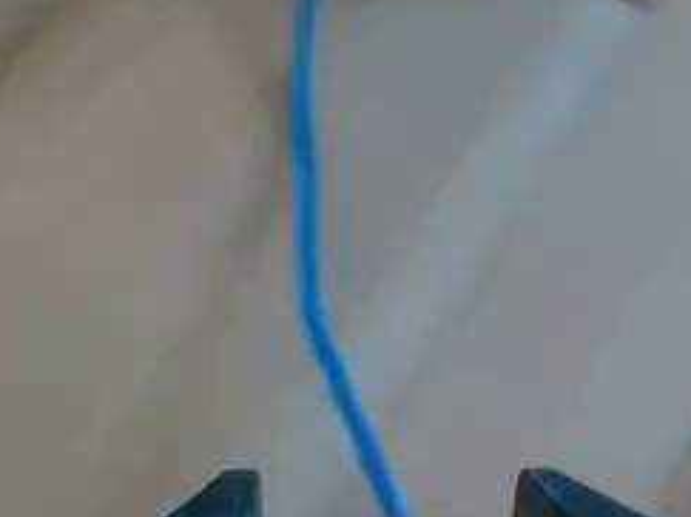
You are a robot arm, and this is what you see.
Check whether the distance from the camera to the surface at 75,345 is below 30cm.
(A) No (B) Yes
B

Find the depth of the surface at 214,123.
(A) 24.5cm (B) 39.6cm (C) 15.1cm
C

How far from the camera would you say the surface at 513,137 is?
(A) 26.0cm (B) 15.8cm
B

